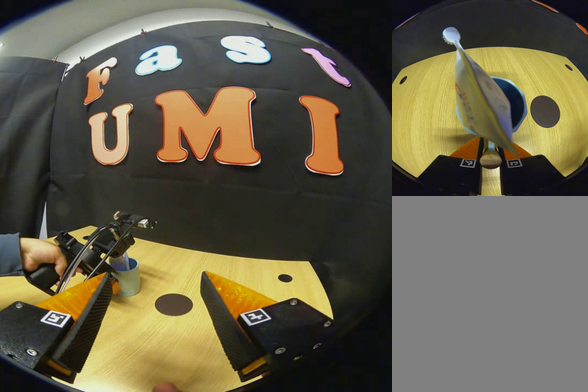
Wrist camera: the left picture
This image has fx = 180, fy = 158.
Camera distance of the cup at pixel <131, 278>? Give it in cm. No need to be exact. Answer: 34 centimeters
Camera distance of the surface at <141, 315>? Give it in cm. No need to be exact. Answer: 28 centimeters
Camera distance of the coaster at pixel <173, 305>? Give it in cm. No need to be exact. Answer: 33 centimeters
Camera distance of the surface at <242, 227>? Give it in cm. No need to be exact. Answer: 58 centimeters
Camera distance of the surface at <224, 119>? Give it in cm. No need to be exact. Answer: 51 centimeters
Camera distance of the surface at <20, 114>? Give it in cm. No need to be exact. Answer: 46 centimeters
